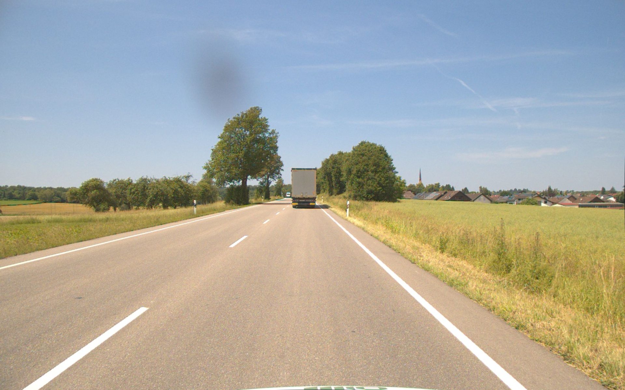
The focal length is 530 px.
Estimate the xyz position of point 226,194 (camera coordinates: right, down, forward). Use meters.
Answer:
(-13.25, 0.38, 76.70)

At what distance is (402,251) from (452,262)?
1.36 metres

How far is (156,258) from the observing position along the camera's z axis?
1230 centimetres

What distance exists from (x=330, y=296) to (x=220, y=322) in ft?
6.94

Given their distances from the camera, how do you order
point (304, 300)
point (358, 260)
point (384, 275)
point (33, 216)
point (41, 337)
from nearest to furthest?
point (41, 337) < point (304, 300) < point (384, 275) < point (358, 260) < point (33, 216)

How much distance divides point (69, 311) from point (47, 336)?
107 cm

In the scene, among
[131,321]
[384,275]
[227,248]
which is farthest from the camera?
[227,248]

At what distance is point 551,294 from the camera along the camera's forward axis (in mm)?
9444

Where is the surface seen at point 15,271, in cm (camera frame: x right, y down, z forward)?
(-585, 147, 1017)

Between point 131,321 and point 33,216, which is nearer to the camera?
point 131,321

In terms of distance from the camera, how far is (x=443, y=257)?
14137mm

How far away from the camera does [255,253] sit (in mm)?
13435

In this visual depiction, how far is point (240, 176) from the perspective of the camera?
240 feet

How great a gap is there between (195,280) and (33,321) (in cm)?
332

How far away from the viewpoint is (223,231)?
69.2 ft

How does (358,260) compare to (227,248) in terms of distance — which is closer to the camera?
(358,260)

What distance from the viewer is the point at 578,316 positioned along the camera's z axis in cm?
717

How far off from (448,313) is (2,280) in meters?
7.49

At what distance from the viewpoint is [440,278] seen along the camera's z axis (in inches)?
386

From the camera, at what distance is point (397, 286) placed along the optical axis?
8944 mm

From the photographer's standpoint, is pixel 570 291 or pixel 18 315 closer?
pixel 18 315

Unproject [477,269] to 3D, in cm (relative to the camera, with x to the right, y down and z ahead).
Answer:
(377, 175, 1241)

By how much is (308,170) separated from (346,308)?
46.1 metres
